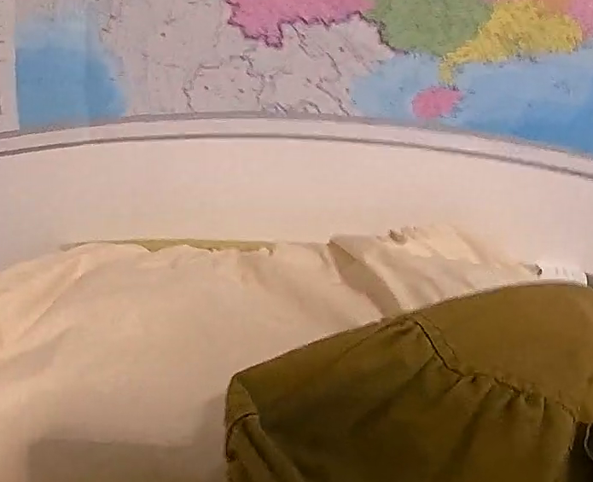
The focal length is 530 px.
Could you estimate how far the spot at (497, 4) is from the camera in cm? 35.8 centimeters
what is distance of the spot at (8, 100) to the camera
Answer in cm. 41.5 centimeters
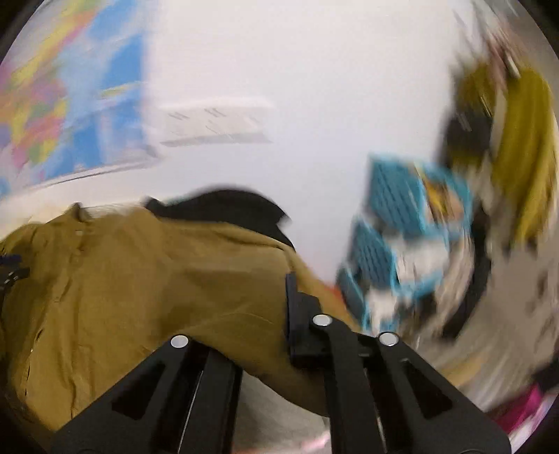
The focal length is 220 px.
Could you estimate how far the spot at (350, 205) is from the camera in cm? 66.2 centimeters
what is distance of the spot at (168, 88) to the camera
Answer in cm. 35.4 centimeters
